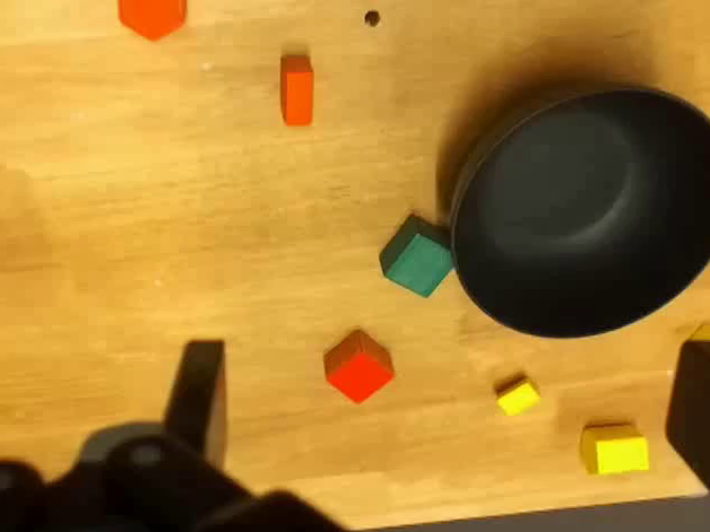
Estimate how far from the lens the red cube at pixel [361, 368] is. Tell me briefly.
The red cube at pixel [361, 368] has a depth from the camera of 59.8 centimetres.
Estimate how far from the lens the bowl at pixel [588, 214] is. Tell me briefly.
The bowl at pixel [588, 214] has a depth from the camera of 57.5 centimetres.
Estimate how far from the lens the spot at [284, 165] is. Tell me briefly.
The spot at [284, 165] has a depth from the camera of 53.7 centimetres.
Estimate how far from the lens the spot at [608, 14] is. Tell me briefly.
The spot at [608, 14] has a depth from the camera of 50.7 centimetres.
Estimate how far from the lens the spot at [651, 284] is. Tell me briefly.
The spot at [651, 284] has a depth from the camera of 56.4 centimetres.
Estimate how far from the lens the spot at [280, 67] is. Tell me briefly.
The spot at [280, 67] has a depth from the camera of 50.5 centimetres.
